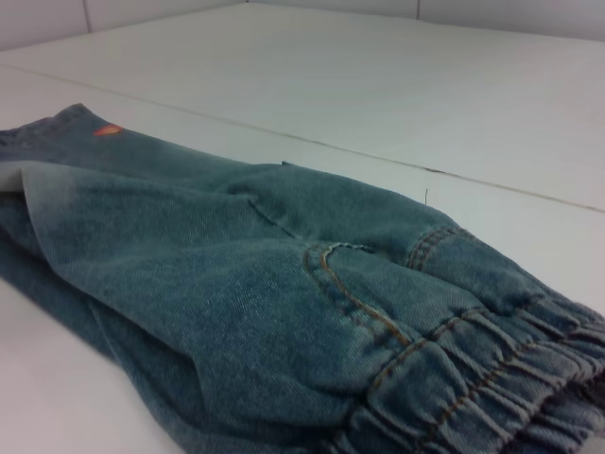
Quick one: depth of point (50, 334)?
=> Maybe 27.8 cm.
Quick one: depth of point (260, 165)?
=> Maybe 37.3 cm.
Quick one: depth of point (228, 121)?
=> Maybe 56.0 cm.
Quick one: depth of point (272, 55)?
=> Maybe 80.5 cm.
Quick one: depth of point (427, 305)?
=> Maybe 18.9 cm.
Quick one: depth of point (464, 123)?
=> Maybe 54.5 cm.
